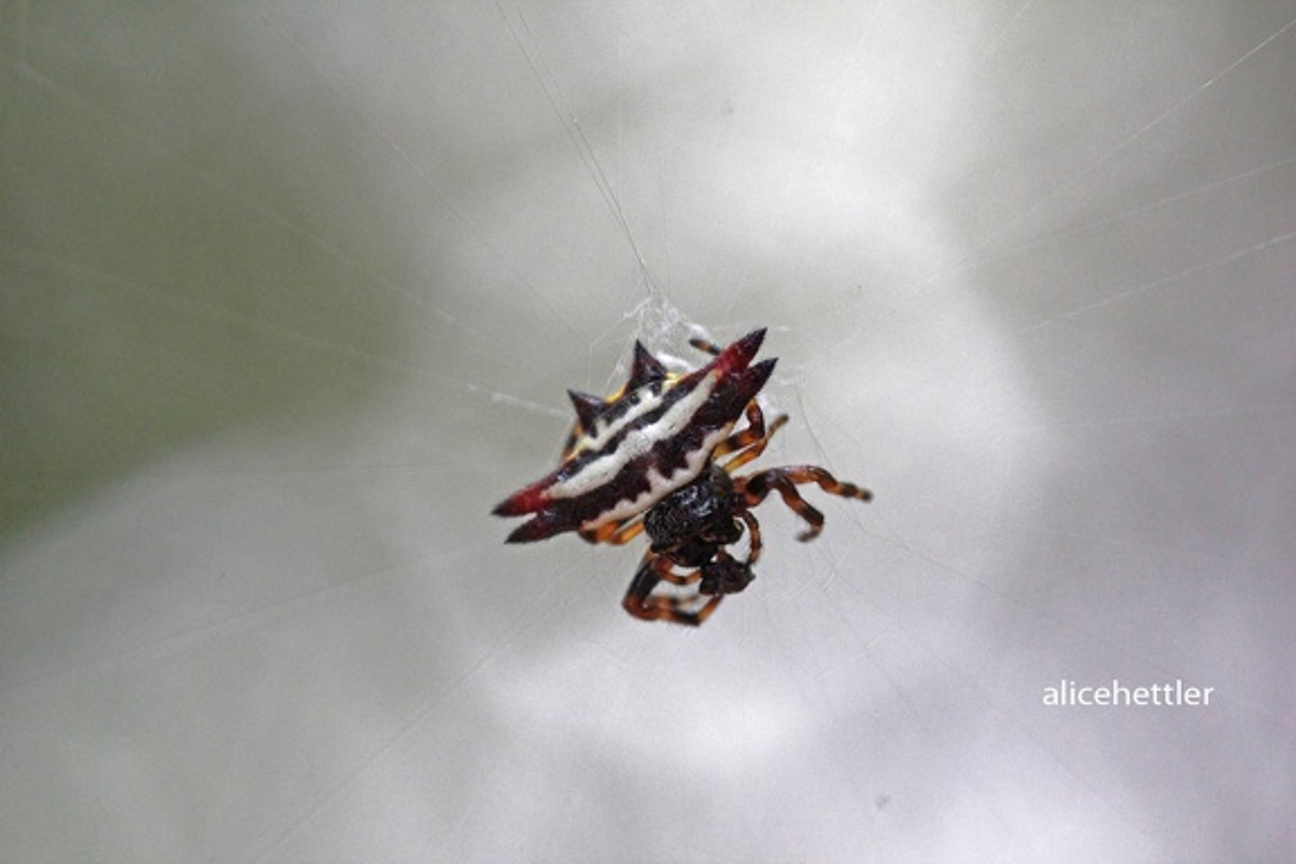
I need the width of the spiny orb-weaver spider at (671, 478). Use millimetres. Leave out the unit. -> 10
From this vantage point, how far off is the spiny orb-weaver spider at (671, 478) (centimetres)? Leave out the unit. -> 4.0
